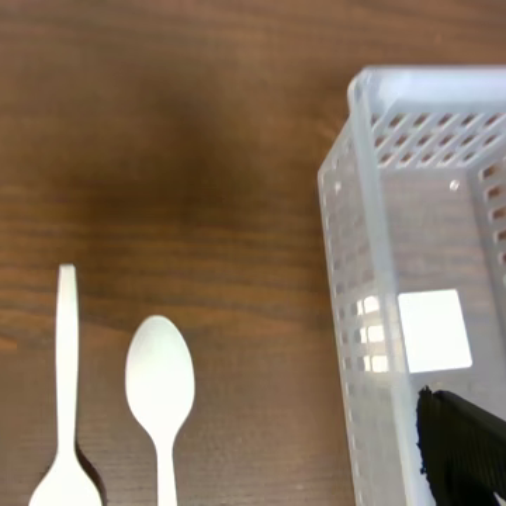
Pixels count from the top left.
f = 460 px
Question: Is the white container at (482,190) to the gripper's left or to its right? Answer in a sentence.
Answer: That's right.

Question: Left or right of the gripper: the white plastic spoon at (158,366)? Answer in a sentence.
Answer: I'd say left.

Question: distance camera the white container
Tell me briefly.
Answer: Around 29.2 cm.

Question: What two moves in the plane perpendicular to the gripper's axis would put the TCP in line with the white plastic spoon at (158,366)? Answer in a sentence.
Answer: The gripper should go 2.3 cm to the left and 9.5 cm down.

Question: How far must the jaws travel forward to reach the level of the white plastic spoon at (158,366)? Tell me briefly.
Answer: About 12.9 cm along the axis.

